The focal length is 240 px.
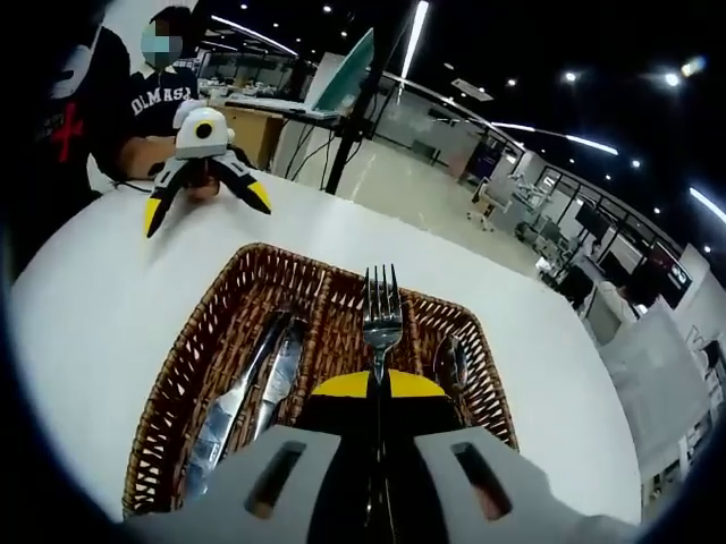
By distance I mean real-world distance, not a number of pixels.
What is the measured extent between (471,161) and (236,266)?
640.4 centimetres

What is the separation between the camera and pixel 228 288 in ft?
0.557

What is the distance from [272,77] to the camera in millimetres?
4274

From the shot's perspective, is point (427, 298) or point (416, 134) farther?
point (416, 134)

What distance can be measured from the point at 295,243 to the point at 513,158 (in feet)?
22.115

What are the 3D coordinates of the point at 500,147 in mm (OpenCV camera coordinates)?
(3279, -3045, 5102)

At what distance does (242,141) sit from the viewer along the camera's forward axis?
1572 mm

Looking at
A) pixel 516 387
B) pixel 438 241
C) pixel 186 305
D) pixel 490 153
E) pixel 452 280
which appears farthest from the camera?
pixel 490 153

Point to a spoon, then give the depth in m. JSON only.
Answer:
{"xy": [450, 360], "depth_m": 0.218}

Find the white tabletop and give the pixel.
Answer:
[102,295]

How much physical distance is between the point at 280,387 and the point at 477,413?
0.175 metres

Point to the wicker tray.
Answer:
(182,397)

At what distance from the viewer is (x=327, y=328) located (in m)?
0.214

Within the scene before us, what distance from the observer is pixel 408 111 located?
5004mm

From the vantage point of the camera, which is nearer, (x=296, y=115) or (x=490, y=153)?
(x=296, y=115)

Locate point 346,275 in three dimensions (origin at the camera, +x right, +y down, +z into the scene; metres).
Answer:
(-0.027, 0.011, 0.221)

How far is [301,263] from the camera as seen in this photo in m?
0.217

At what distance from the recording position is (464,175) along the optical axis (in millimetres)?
5526

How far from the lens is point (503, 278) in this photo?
50.1 cm

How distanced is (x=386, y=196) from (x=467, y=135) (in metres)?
3.830

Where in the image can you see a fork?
(381, 317)
